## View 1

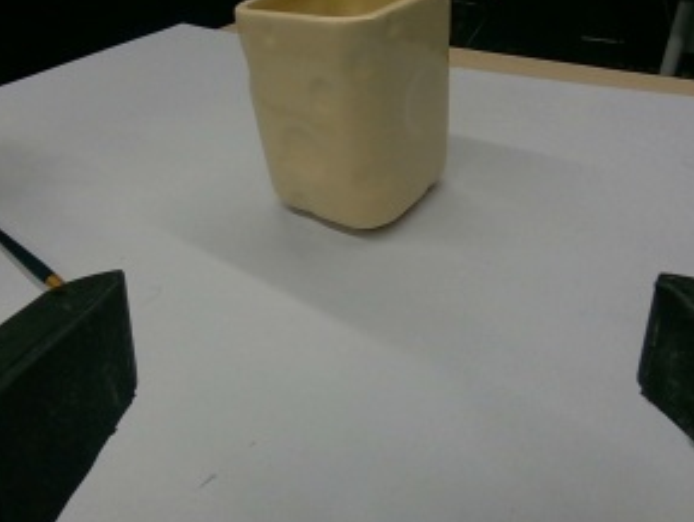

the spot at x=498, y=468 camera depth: 17cm
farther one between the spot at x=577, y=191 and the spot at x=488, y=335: the spot at x=577, y=191
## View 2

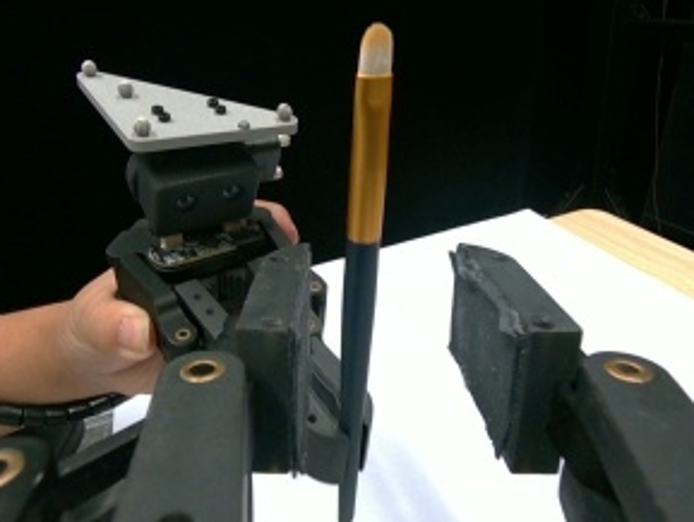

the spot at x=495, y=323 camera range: 8cm
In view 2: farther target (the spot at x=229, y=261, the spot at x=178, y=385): the spot at x=229, y=261
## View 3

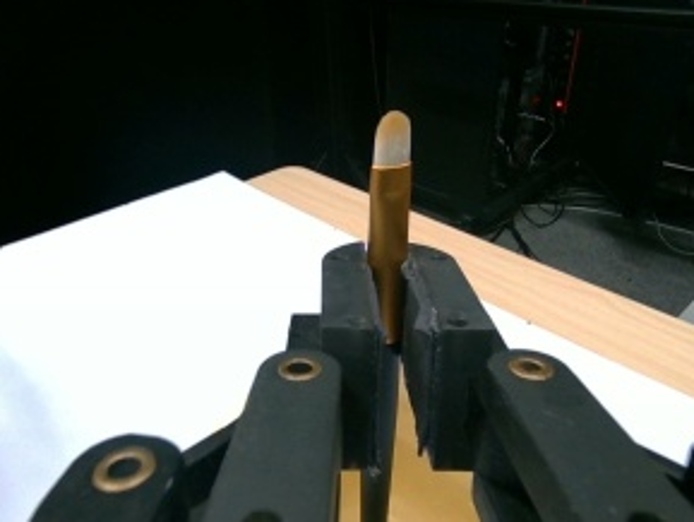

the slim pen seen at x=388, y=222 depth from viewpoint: 10cm
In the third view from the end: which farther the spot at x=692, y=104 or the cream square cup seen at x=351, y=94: the spot at x=692, y=104
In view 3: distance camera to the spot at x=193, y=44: 131cm
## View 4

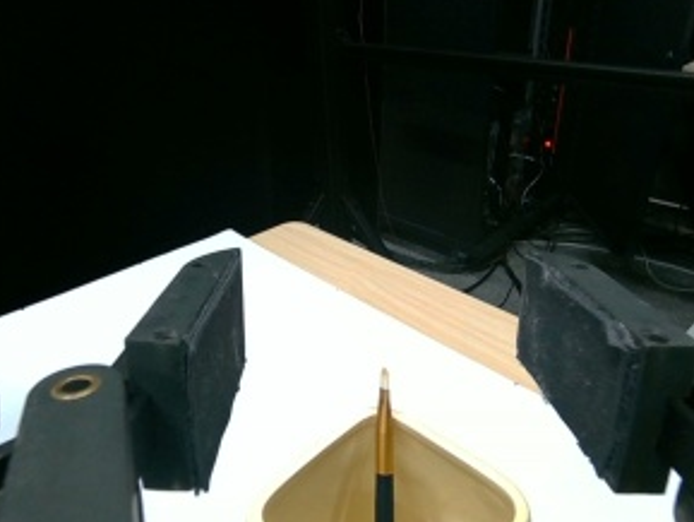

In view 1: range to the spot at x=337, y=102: 23cm
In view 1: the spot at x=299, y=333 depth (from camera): 23cm
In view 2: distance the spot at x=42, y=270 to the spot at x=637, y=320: 116cm
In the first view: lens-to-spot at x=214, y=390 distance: 21cm
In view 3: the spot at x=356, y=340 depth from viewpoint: 8cm
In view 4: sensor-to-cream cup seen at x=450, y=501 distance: 22cm
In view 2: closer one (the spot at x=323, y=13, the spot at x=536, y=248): the spot at x=536, y=248
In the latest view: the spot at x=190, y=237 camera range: 150cm
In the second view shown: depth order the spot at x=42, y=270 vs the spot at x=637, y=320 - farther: the spot at x=42, y=270
